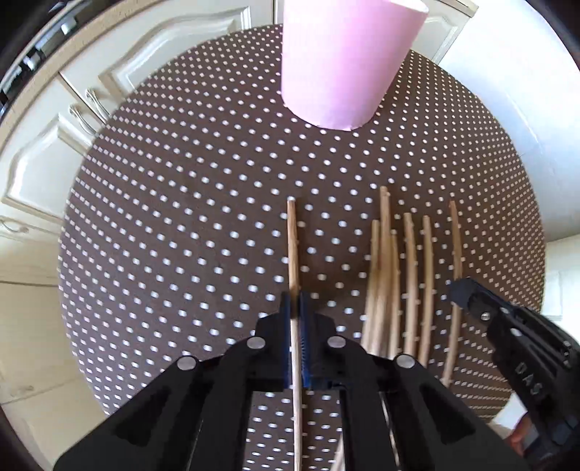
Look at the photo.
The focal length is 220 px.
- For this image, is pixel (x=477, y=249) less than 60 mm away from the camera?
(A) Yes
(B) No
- (B) No
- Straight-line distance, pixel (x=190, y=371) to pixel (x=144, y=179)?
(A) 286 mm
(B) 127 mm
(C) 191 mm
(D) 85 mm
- (B) 127 mm
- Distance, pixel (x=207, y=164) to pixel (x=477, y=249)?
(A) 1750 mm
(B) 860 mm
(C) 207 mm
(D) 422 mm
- (C) 207 mm
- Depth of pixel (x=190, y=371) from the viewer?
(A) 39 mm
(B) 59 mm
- (B) 59 mm
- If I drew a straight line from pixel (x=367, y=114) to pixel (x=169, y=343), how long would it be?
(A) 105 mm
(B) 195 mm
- (B) 195 mm
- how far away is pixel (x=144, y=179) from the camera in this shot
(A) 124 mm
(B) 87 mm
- (A) 124 mm
